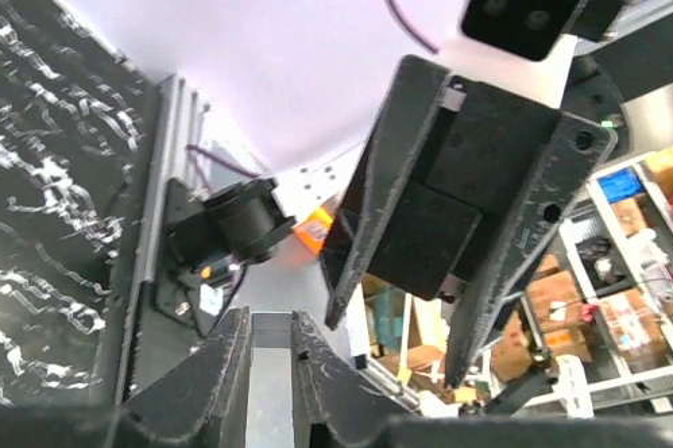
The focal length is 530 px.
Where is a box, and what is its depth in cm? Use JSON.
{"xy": [627, 211], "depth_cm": 367.9}
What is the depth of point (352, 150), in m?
0.589
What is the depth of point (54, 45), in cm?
60.1
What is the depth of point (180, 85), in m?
0.807
